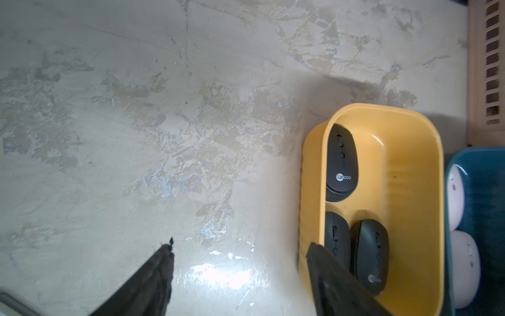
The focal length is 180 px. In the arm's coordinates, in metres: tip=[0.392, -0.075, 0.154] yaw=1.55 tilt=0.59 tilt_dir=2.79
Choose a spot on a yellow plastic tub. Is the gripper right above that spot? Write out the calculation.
Yellow plastic tub: pixel (409, 178)
Going straight down, the gripper lands at: (223, 204)
Gap right in the image ≈ 0.252 m
Gap up in the image ≈ 0.029 m
Image right, in the arm's axes = (cos(yaw), sin(yaw)) = (cos(1.55), sin(1.55)) = (0.021, 1.000)
Image up, in the arm's axes = (-sin(yaw), cos(yaw)) = (-1.000, 0.021)
Move = gap right × image right + gap up × image up = 0.252 × (0.021, 1.000) + 0.029 × (-1.000, 0.021) = (-0.024, 0.253) m
Target = tip + move = (0.392, -0.075) + (-0.024, 0.253) = (0.368, 0.178) m
Length of the move = √((-0.024)² + 0.253²) = 0.254 m
Lined up (within 0.02 m)? 0.254 ≥ 0.02, so no
